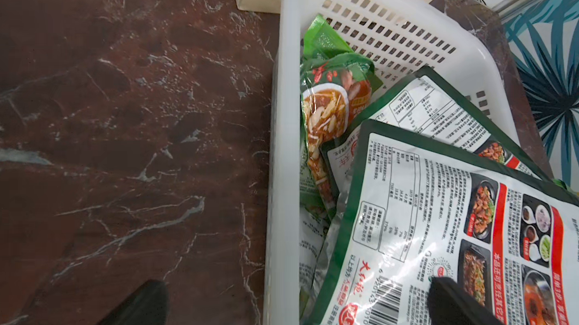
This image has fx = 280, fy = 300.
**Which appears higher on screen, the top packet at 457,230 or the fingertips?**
the top packet at 457,230

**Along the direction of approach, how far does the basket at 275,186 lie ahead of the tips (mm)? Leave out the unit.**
54

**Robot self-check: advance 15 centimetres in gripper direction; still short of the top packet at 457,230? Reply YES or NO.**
NO

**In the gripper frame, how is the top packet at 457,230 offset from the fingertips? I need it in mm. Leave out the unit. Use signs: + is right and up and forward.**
[+111, -54, +79]

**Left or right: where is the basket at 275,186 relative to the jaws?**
left

